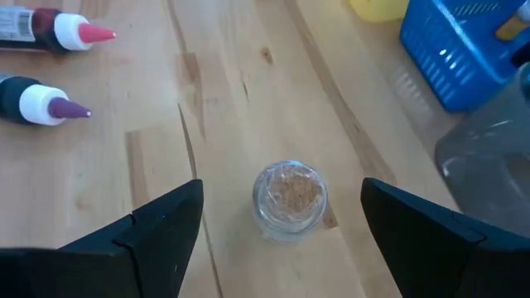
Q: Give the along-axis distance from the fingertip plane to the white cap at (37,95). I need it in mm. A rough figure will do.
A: 87 mm.
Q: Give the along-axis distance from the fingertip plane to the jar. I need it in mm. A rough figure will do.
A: 20 mm.
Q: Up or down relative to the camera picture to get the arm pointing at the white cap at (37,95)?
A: Up.
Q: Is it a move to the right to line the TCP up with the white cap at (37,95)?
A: No.
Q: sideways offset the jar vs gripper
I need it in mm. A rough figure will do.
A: 3 mm right.
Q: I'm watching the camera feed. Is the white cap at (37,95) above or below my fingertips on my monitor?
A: Above.
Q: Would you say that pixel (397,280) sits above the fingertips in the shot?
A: No.
